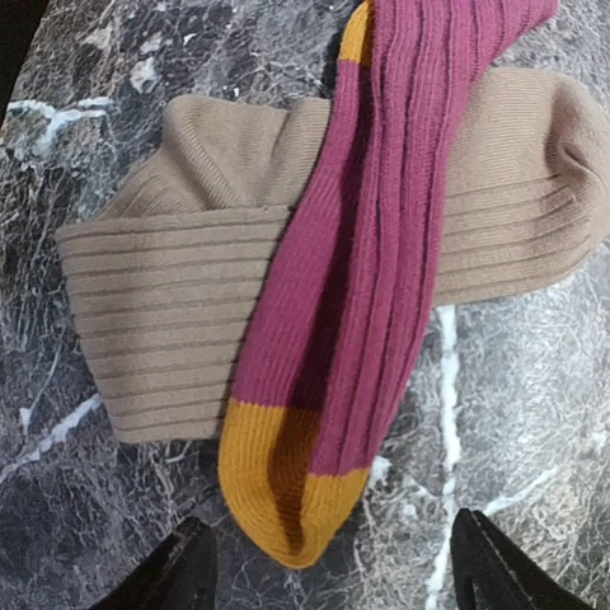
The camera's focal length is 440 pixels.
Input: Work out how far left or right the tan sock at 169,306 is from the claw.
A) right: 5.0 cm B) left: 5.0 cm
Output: B)
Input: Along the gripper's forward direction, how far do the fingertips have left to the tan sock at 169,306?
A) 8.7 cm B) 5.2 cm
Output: B)
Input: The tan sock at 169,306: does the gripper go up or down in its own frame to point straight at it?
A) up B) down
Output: A)
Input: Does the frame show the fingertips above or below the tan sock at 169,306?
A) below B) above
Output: A)
